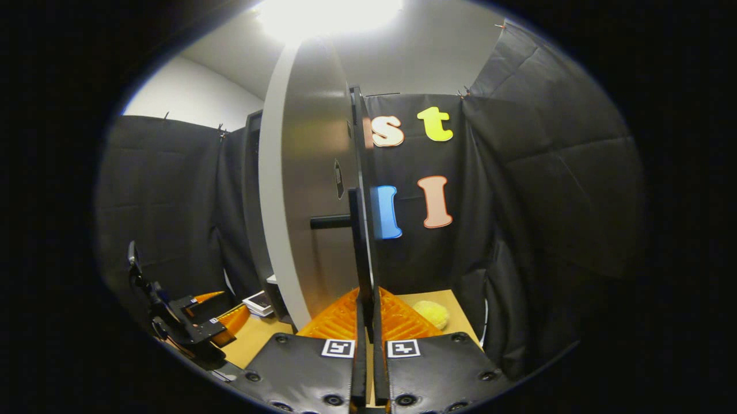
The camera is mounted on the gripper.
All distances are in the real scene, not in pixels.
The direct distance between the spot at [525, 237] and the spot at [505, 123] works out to 21 in.
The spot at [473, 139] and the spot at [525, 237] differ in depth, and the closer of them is the spot at [525, 237].
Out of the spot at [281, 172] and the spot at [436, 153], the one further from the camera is the spot at [436, 153].
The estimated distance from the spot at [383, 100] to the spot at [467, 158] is 26 in.
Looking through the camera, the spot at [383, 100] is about 37 in away.
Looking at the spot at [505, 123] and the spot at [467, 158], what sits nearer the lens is the spot at [505, 123].
